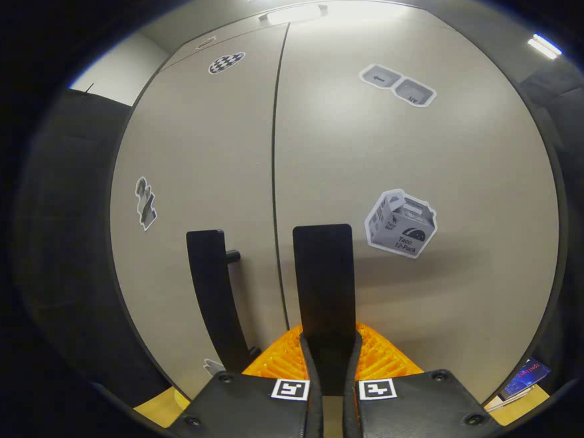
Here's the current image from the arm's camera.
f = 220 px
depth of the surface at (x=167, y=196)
17.6 centimetres
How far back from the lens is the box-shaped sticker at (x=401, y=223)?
12.3 centimetres
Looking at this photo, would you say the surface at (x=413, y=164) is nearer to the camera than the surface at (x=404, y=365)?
no
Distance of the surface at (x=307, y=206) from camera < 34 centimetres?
yes
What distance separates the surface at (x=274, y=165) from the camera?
14.9 centimetres
